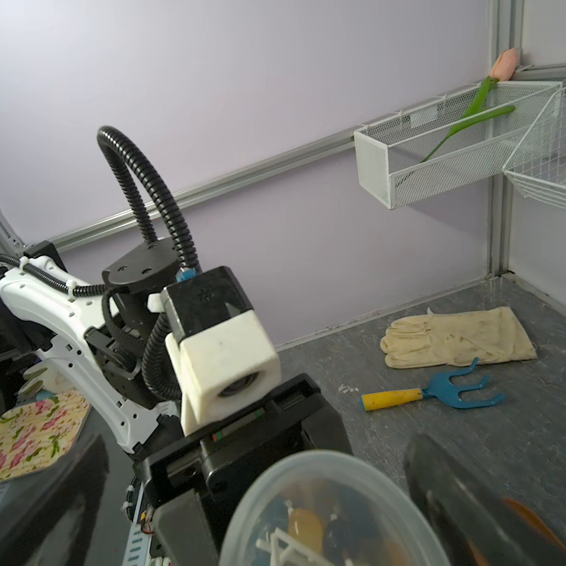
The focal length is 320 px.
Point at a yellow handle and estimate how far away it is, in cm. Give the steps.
Pixel: (384, 399)
Opposite edges: (361, 403), (422, 391)
Apparent span = √((422 - 361)² + (403 - 391)²) = 62 px
Actual span ≈ 10.3 cm
Distance from the camera = focal length × actual span / apparent span = 320 × 10.3 / 62 = 53.2 cm
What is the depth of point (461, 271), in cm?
75.8
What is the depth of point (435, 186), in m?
0.520
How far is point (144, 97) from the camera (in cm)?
57.2
